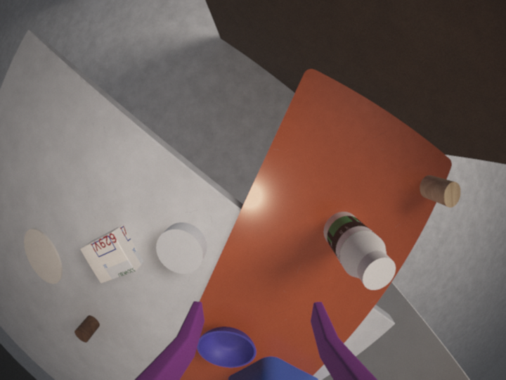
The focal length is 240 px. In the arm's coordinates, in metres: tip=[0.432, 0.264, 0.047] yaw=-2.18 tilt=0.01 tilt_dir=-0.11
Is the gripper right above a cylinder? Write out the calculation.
Cylinder: pixel (440, 191)
Going straight down, the gripper lands at: (258, 225)
Error right in the image ≈ 0.203 m
Error up in the image ≈ 0.048 m
Image right, in the arm's axes = (cos(yaw), sin(yaw)) = (cos(-2.18), sin(-2.18)) = (-0.572, -0.820)
Image up, in the arm's axes = (-sin(yaw), cos(yaw)) = (0.820, -0.572)
Move = error right × image right + error up × image up = 0.203 × (-0.572, -0.820) + 0.048 × (0.820, -0.572) = (-0.077, -0.194) m
Goal = tip + move = (0.432, 0.264) + (-0.077, -0.194) = (0.355, 0.070) m
Length of the move = √((-0.077)² + (-0.194)²) = 0.209 m
Lined up (within 0.02 m)? 0.209 ≥ 0.02, so no
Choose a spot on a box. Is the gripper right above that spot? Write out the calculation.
Box: pixel (112, 255)
Going straight down, the gripper lands at: (258, 225)
Error right in the image ≈ -0.177 m
Error up in the image ≈ -0.035 m
Image right, in the arm's axes = (cos(yaw), sin(yaw)) = (cos(-2.18), sin(-2.18)) = (-0.572, -0.820)
Image up, in the arm's axes = (-sin(yaw), cos(yaw)) = (0.820, -0.572)
Move = error right × image right + error up × image up = -0.177 × (-0.572, -0.820) + (-0.035) × (0.820, -0.572) = (0.073, 0.165) m
Goal = tip + move = (0.432, 0.264) + (0.073, 0.165) = (0.505, 0.429) m
Length of the move = √(0.073² + 0.165²) = 0.180 m
Lined up (within 0.02 m)? 0.180 ≥ 0.02, so no
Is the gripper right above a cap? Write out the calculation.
Cap: pixel (181, 248)
Going straight down, the gripper lands at: (258, 225)
Error right in the image ≈ -0.083 m
Error up in the image ≈ -0.020 m
Image right, in the arm's axes = (cos(yaw), sin(yaw)) = (cos(-2.18), sin(-2.18)) = (-0.572, -0.820)
Image up, in the arm's axes = (-sin(yaw), cos(yaw)) = (0.820, -0.572)
Move = error right × image right + error up × image up = -0.083 × (-0.572, -0.820) + (-0.020) × (0.820, -0.572) = (0.031, 0.079) m
Goal = tip + move = (0.432, 0.264) + (0.031, 0.079) = (0.463, 0.343) m
Length of the move = √(0.031² + 0.079²) = 0.085 m
Lined up (within 0.02 m)? 0.085 ≥ 0.02, so no
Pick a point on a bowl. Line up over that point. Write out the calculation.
Bowl: pixel (226, 347)
Going straight down, the gripper lands at: (258, 225)
Error right in the image ≈ -0.046 m
Error up in the image ≈ -0.195 m
Image right, in the arm's axes = (cos(yaw), sin(yaw)) = (cos(-2.18), sin(-2.18)) = (-0.572, -0.820)
Image up, in the arm's axes = (-sin(yaw), cos(yaw)) = (0.820, -0.572)
Move = error right × image right + error up × image up = -0.046 × (-0.572, -0.820) + (-0.195) × (0.820, -0.572) = (-0.134, 0.149) m
Goal = tip + move = (0.432, 0.264) + (-0.134, 0.149) = (0.298, 0.413) m
Length of the move = √((-0.134)² + 0.149²) = 0.200 m
Lined up already (within 0.02 m)? 0.200 ≥ 0.02, so no
